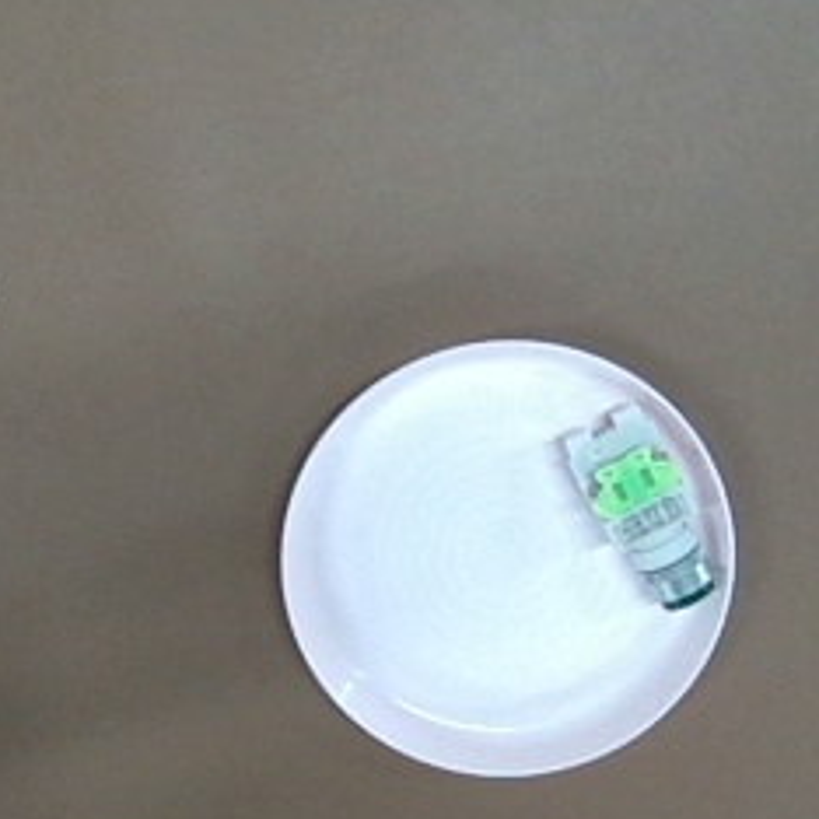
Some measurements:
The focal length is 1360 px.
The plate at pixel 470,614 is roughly 184 mm across.
